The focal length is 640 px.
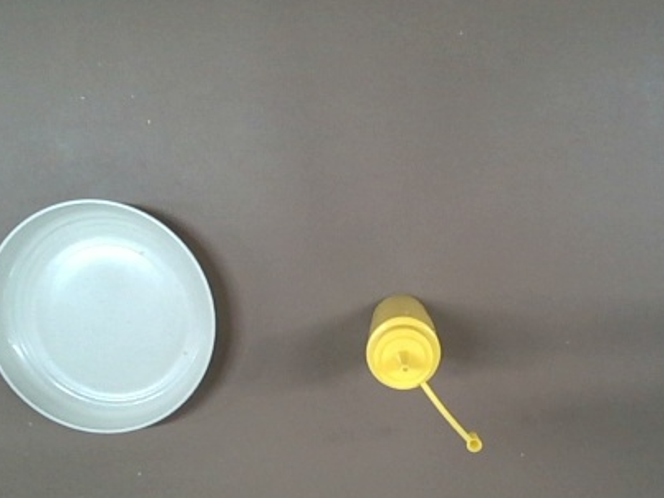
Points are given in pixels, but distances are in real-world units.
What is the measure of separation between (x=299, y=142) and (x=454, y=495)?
13.19 inches

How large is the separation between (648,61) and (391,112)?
20.9 centimetres

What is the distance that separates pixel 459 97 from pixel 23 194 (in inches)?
14.86

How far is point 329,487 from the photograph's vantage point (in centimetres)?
55.5

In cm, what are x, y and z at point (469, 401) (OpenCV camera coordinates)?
(11.9, 13.3, 53.6)

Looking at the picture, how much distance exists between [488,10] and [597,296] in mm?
249

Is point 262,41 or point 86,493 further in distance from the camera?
point 86,493

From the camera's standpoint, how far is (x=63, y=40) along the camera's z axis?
21.87 inches

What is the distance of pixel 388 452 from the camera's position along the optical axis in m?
0.547

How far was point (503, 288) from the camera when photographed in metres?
0.527

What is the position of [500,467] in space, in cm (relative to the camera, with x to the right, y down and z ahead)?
(14.9, 19.3, 53.7)

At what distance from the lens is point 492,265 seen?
0.527 m

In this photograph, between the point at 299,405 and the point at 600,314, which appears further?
the point at 299,405

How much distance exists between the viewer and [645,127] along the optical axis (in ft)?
1.669

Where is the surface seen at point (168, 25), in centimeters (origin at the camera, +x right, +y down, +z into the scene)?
(-13.2, -18.1, 54.5)

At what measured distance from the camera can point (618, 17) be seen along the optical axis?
507 millimetres

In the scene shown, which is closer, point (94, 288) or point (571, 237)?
point (571, 237)

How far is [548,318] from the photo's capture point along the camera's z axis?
524 millimetres

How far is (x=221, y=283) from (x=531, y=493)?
33.0 centimetres

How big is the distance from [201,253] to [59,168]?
0.140 metres

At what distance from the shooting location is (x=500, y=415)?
0.534m
